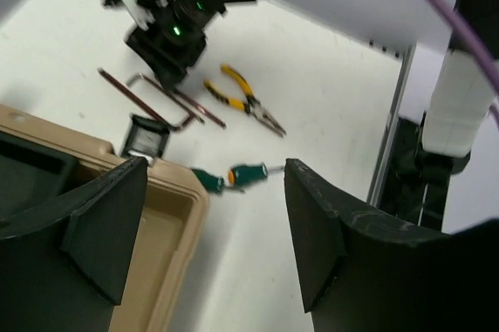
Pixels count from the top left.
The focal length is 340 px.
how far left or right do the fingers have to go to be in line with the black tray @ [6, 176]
left: 239 mm

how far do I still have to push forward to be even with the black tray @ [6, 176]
approximately 112 mm

